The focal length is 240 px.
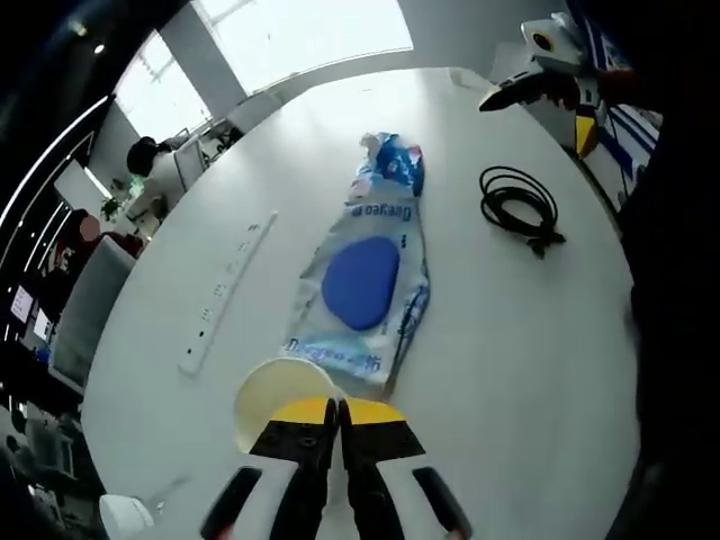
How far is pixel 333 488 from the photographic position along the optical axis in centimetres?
15.4

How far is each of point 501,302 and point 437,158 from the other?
0.282 metres

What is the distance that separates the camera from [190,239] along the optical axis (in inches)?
20.15

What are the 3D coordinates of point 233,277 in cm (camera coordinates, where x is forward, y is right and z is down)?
(35.4, -18.7, -1.1)

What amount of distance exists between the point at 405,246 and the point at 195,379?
1.109 ft

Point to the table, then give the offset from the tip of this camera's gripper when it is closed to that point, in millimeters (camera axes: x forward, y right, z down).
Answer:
[506, 338], offset (57, 148, -1)

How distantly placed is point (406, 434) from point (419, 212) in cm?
28.0

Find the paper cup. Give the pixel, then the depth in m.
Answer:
[273, 395], 0.119 m

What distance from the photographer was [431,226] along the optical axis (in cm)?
27.8

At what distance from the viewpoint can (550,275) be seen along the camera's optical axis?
0.628 ft

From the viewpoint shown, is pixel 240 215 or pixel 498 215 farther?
pixel 240 215

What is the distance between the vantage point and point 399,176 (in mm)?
305

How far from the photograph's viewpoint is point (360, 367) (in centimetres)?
19.6

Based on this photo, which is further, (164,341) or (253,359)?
(164,341)

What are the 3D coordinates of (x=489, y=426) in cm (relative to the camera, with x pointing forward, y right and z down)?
(14.7, 11.8, 11.9)

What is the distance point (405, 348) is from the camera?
0.206 meters

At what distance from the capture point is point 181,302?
0.380 meters

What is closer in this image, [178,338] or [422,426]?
[422,426]

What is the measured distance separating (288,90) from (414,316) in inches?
105.64
